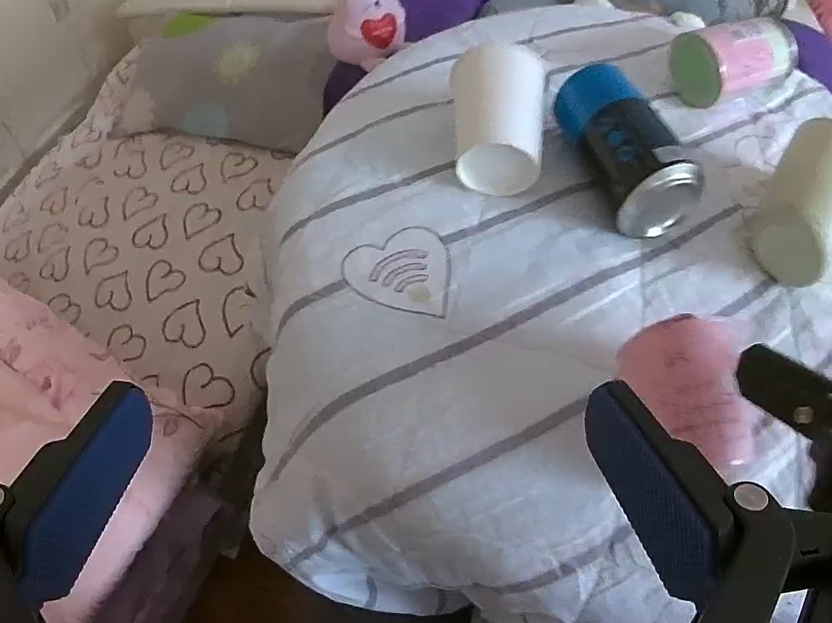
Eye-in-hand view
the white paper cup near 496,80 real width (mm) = 57
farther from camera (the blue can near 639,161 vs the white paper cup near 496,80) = white paper cup
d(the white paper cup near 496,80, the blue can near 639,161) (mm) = 105
